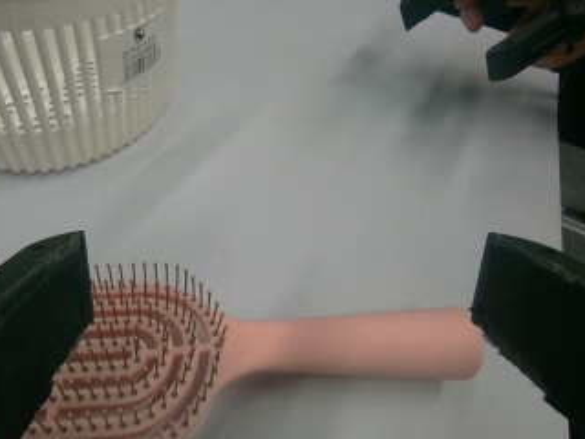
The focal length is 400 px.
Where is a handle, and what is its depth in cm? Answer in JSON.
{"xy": [423, 344], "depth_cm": 16.0}
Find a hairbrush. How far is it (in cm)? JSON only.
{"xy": [161, 352], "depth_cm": 15.4}
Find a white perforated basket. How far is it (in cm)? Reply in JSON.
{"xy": [35, 77], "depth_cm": 17.5}
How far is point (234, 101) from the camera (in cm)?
30.1
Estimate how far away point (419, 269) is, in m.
0.220
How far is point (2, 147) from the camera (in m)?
0.201
